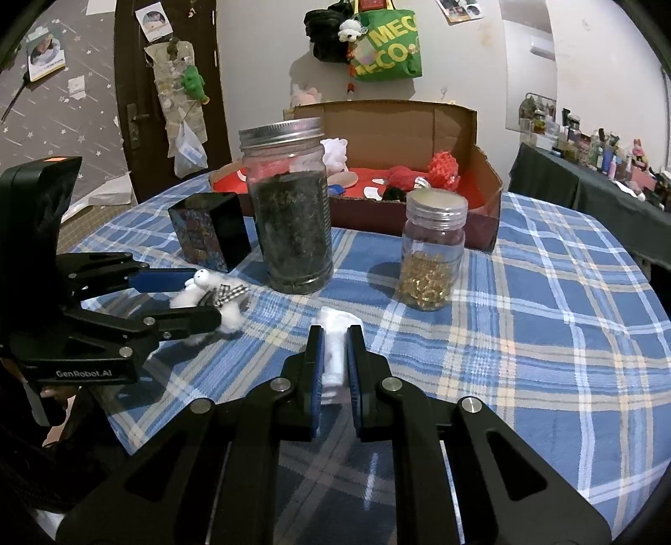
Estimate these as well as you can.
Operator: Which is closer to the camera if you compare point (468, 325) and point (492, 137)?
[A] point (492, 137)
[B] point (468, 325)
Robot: B
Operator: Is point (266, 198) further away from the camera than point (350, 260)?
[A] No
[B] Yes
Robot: A
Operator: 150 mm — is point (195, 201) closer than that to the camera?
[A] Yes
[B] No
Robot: B
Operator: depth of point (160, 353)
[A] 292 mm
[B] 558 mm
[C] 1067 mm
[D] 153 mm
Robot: D
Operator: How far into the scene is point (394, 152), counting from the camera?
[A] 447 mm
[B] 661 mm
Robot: A
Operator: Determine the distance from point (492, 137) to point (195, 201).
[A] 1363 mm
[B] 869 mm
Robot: A
